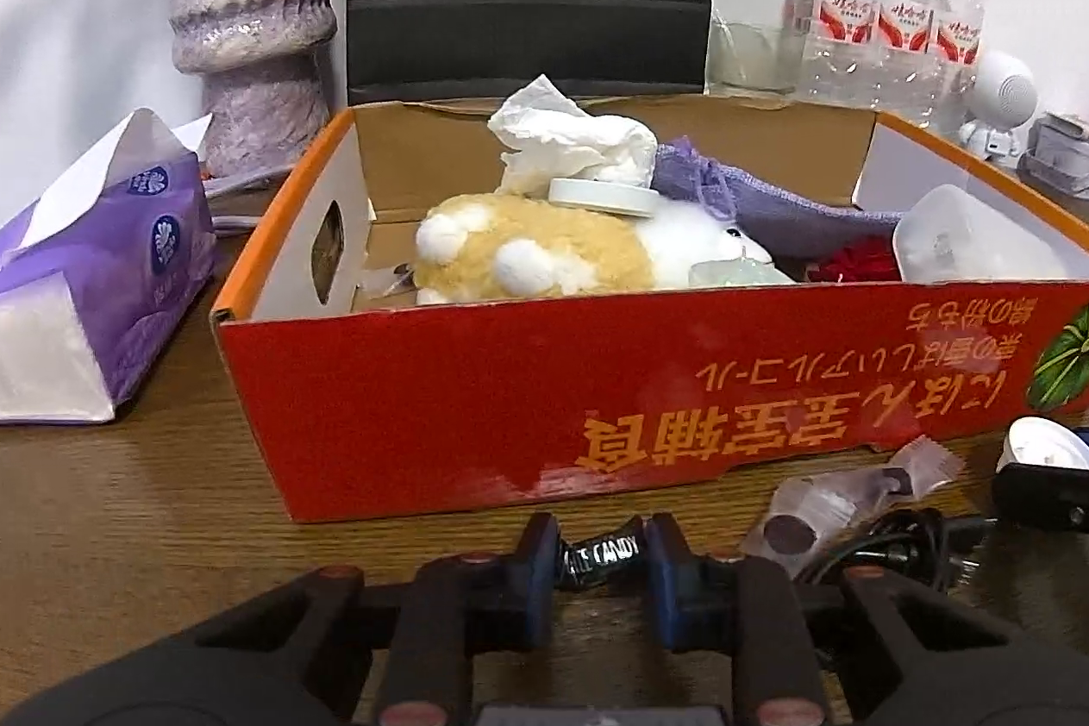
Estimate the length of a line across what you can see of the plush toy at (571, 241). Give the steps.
Real size ≈ 12.4 cm
Edges: (416, 251), (741, 232)
Size in the image = √((741 - 416)² + (251 - 232)²) = 326 px
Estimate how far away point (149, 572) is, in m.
0.15
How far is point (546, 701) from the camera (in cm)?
13.4
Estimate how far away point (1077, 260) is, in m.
0.23
